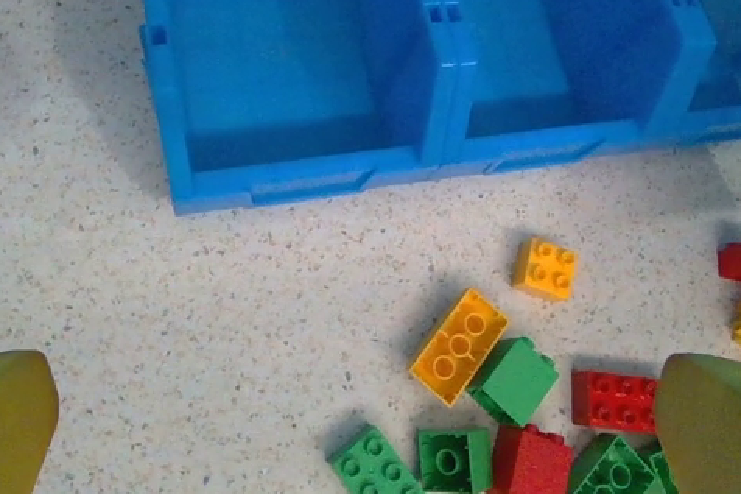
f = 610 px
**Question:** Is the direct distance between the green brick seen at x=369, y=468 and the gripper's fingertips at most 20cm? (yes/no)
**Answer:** no

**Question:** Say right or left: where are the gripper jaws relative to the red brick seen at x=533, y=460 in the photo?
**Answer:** left

